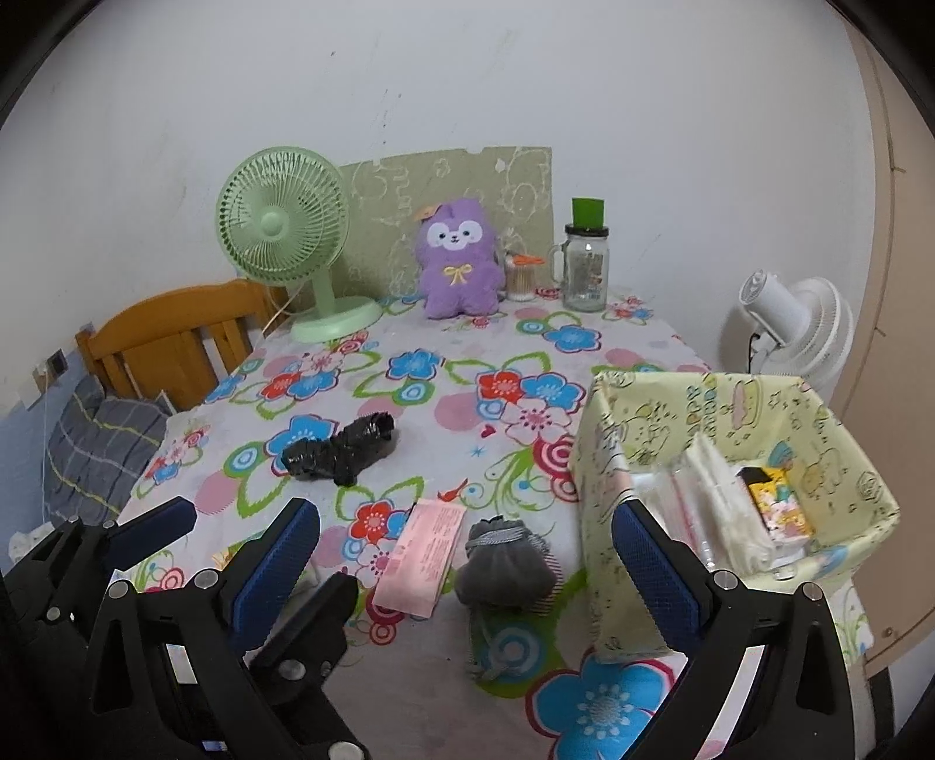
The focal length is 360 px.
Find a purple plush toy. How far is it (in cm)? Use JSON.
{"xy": [462, 275], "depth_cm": 54.1}
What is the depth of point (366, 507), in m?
0.271
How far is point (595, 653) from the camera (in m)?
0.159
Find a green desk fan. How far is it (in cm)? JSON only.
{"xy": [284, 201], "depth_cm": 38.6}
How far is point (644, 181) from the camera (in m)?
0.538
